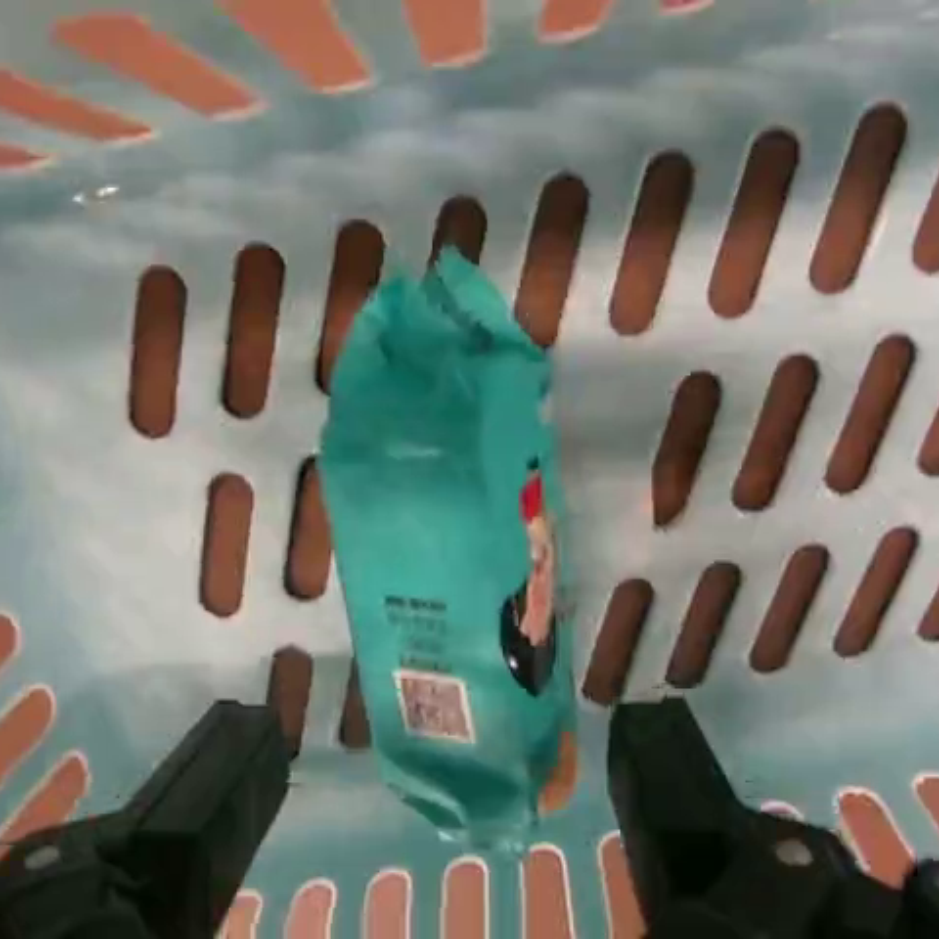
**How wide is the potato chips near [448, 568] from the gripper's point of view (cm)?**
About 4.2cm.

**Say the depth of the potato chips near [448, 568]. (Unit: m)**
About 0.134m.

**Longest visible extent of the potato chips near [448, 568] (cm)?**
About 11.3cm.

